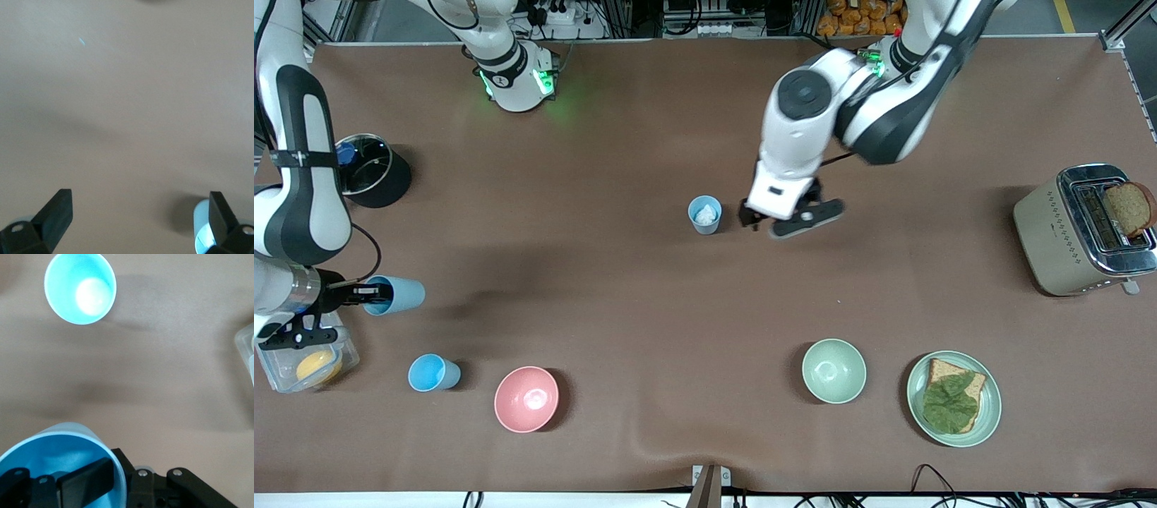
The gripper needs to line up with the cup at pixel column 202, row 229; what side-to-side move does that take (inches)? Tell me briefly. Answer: Approximately 2.9 in right.
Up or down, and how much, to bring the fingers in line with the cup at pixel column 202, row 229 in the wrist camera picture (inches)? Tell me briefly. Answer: You need 4.2 in down.
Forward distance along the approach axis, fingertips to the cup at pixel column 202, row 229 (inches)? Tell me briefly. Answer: The cup at pixel column 202, row 229: 5.7 in.
